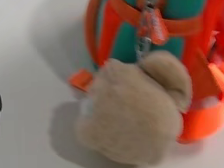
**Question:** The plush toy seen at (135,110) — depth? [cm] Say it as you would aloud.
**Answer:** twenty centimetres

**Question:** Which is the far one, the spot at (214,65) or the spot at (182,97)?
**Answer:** the spot at (214,65)

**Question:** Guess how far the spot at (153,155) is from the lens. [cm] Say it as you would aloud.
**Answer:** twenty centimetres

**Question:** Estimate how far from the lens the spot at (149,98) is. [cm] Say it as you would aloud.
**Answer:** twenty centimetres

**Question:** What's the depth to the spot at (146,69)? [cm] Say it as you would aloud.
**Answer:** twenty-one centimetres

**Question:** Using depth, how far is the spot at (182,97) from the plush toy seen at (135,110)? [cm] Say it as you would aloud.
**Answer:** three centimetres

